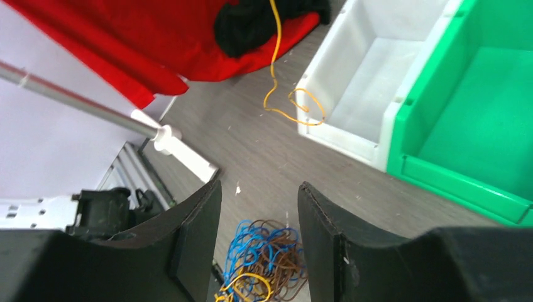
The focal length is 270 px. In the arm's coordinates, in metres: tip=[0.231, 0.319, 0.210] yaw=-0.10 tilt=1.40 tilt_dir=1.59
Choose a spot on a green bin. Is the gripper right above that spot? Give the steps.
Green bin: pixel (461, 145)
Going straight down, the gripper lands at: (363, 241)
Offset right in the image: about 0.113 m
Offset up in the image: about 0.080 m
Image right, in the arm's axes = (cos(yaw), sin(yaw)) = (cos(-0.10), sin(-0.10)) = (0.995, -0.100)
Image up, in the arm's axes = (-sin(yaw), cos(yaw)) = (0.100, 0.995)
Move = offset right * image right + offset up * image up = 0.113 * (0.995, -0.100) + 0.080 * (0.100, 0.995) = (0.120, 0.068) m
New position = tip + move = (0.231, 0.319) + (0.120, 0.068) = (0.351, 0.387) m
Distance to move = sqrt(0.120^2 + 0.068^2) = 0.138 m
Lined up (within 0.02 m)? 0.138 >= 0.02, so no
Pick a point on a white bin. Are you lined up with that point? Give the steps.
White bin: pixel (385, 33)
Going straight down, the gripper lands at: (363, 241)
Offset right in the image: about 0.079 m
Offset up in the image: about 0.250 m
Image right, in the arm's axes = (cos(yaw), sin(yaw)) = (cos(-0.10), sin(-0.10)) = (0.995, -0.100)
Image up, in the arm's axes = (-sin(yaw), cos(yaw)) = (0.100, 0.995)
Move = offset right * image right + offset up * image up = 0.079 * (0.995, -0.100) + 0.250 * (0.100, 0.995) = (0.104, 0.241) m
New position = tip + move = (0.231, 0.319) + (0.104, 0.241) = (0.335, 0.560) m
Distance to move = sqrt(0.104^2 + 0.241^2) = 0.262 m
Lined up (within 0.02 m)? 0.262 >= 0.02, so no
